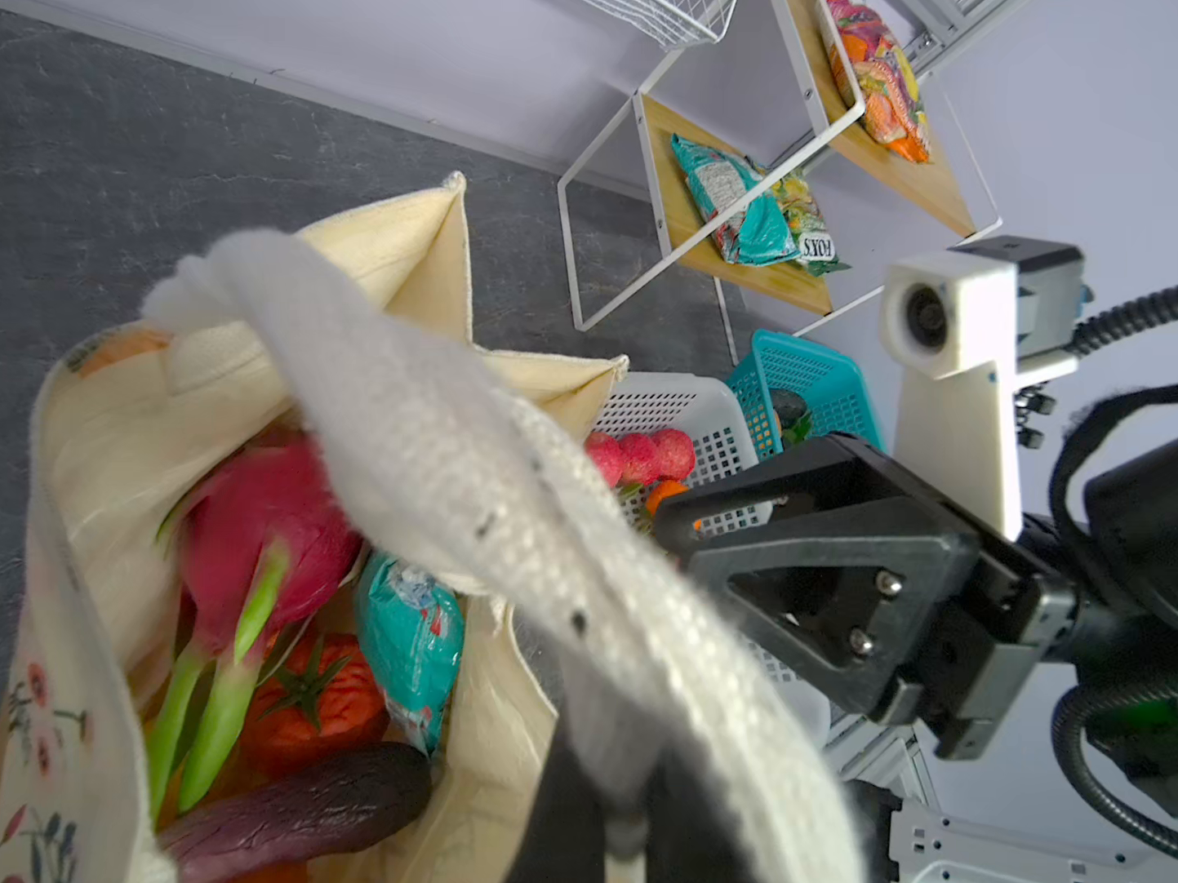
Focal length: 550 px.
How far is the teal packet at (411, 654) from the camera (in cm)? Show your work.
Physical size ≈ 5.3 cm
Edges: (359, 641), (458, 667)
Size in the image = √((458 - 359)² + (667 - 641)²) = 102 px
Depth = focal length × physical size / size in the image = 550 × 5.3 / 102 = 28.6 cm
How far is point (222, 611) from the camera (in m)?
0.266
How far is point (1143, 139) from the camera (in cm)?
59.9
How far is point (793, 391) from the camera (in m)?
0.822
